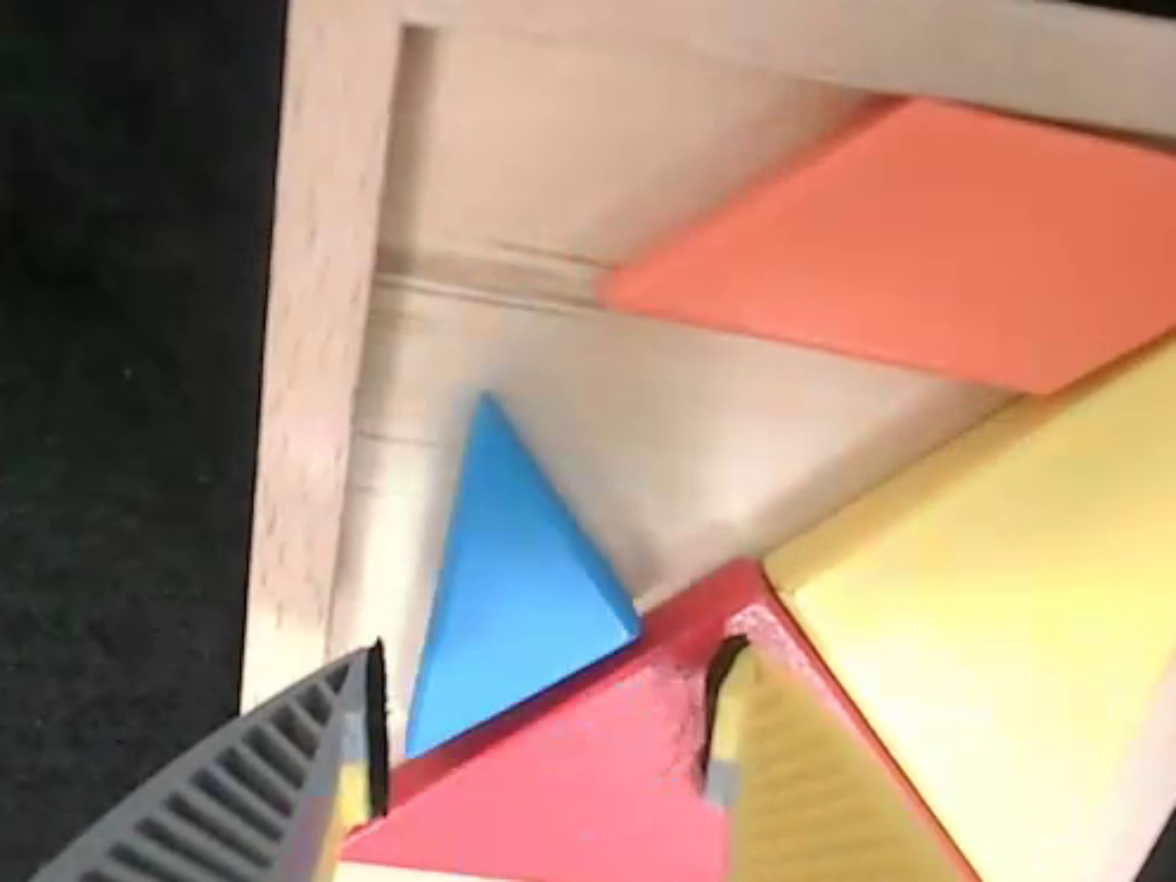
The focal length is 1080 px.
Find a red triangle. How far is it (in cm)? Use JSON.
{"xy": [582, 793], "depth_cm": 13.6}
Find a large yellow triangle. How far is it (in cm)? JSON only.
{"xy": [1011, 648], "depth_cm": 12.5}
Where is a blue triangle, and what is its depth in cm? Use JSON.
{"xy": [513, 579], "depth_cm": 12.4}
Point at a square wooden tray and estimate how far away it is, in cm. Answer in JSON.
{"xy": [326, 318], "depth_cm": 11.5}
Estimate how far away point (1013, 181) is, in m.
0.104
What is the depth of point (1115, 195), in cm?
10.4
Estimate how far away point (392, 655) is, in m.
0.136
